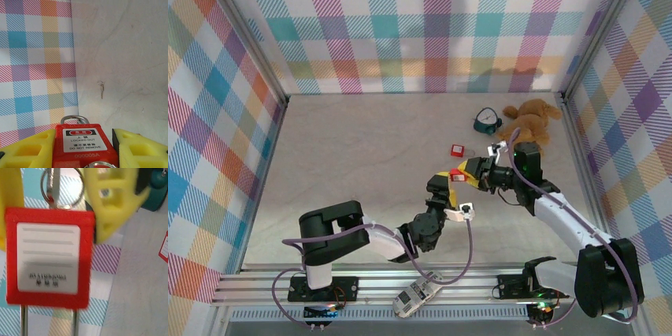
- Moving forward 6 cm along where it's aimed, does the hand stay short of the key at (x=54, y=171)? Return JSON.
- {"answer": false}
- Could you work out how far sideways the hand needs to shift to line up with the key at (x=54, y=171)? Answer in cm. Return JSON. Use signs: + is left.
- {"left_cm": 1.3}
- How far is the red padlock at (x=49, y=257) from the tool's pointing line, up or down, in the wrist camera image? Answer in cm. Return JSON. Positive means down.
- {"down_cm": -3.0}
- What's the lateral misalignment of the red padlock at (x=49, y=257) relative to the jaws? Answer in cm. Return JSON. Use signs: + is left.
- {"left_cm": 1.5}
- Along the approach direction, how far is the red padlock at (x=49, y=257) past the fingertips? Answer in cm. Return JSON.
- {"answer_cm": 0.6}
